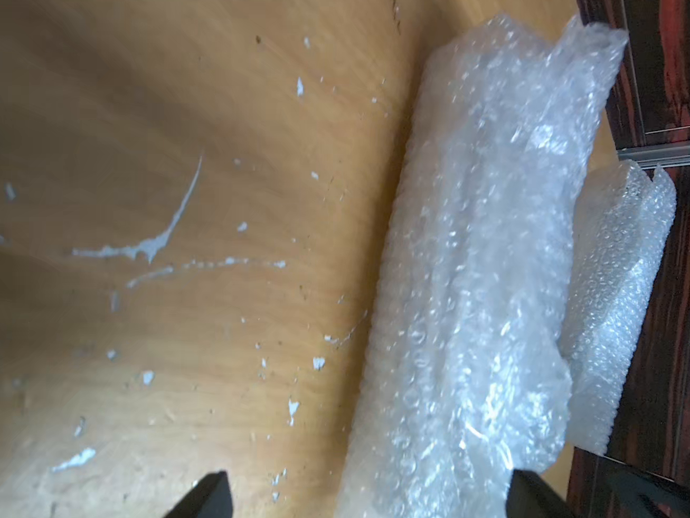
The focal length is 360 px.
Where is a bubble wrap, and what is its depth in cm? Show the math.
Pixel: (461, 415)
Edge pixels: (377, 296), (560, 331)
Apparent span = sqrt((560 - 377)**2 + (331 - 296)**2) = 186 px
Real span ~ 9.6 cm
Depth = focal length * real span / apparent span = 360 * 9.6 / 186 = 18.6 cm
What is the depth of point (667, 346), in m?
0.659
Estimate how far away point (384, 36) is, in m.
0.217
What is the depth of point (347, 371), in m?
0.219
